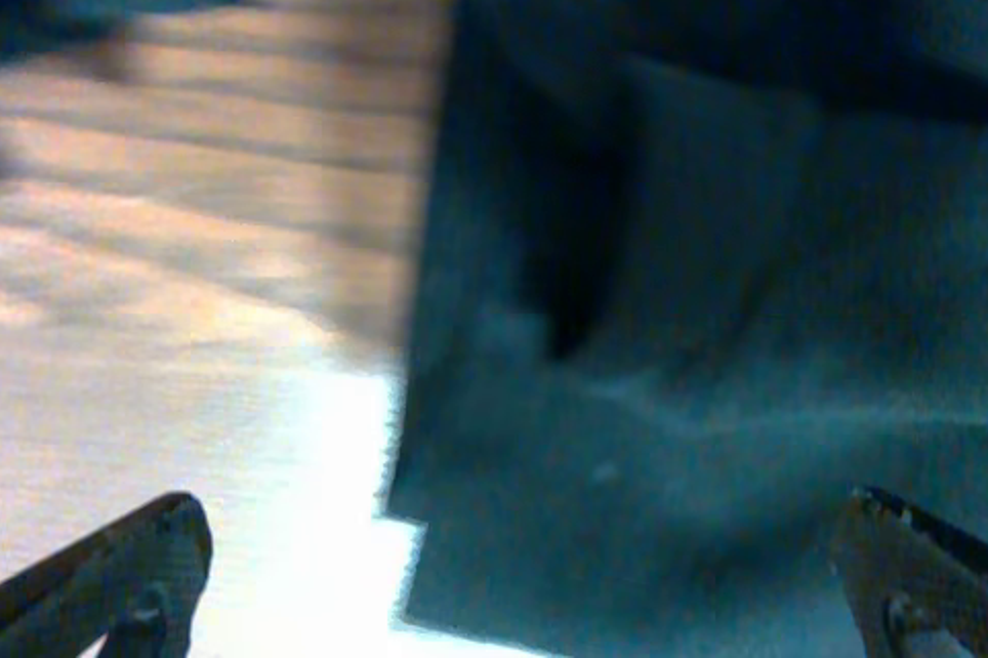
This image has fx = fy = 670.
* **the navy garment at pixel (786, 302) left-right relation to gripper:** Right.
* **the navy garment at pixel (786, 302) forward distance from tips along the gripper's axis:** 5.0 cm.
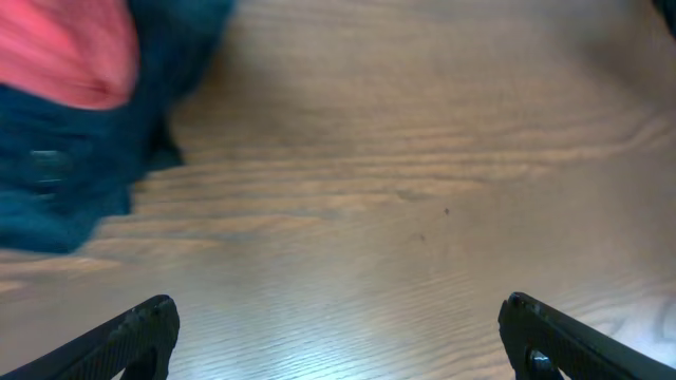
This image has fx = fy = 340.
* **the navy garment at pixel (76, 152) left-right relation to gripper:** Left.
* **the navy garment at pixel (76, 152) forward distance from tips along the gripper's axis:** 10.3 cm.
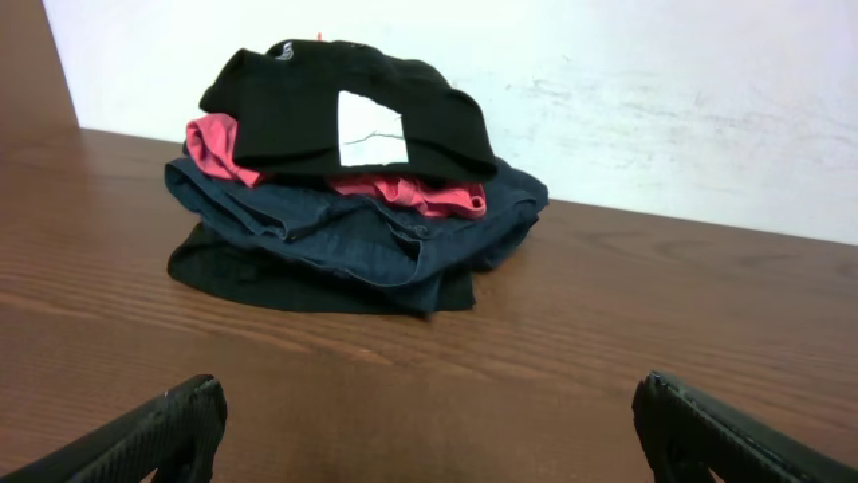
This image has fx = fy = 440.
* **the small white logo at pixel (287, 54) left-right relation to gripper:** Left.
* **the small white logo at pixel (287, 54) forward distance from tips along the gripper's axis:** 32.8 cm.
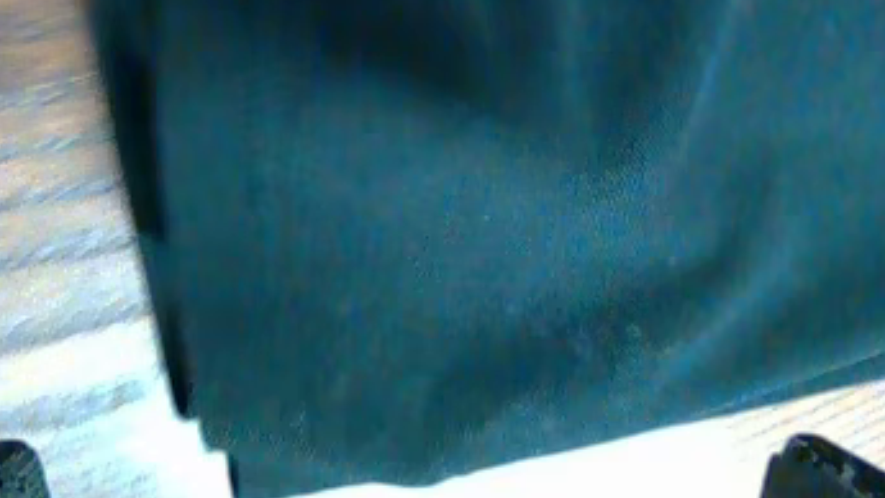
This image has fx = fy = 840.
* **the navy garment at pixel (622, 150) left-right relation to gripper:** Right.
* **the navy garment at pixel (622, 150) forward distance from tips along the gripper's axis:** 9.7 cm.
